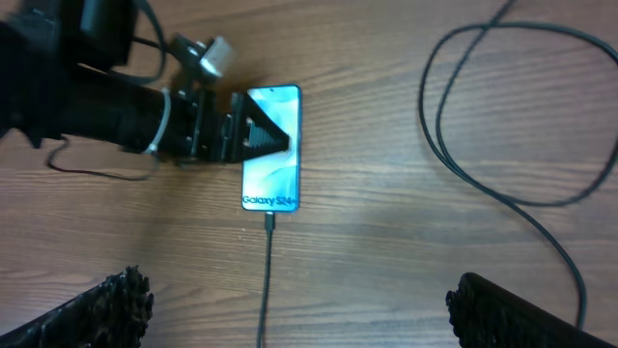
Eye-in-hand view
Input: Are my finger tips less than 20 centimeters off from the phone? Answer yes or no.
Output: No
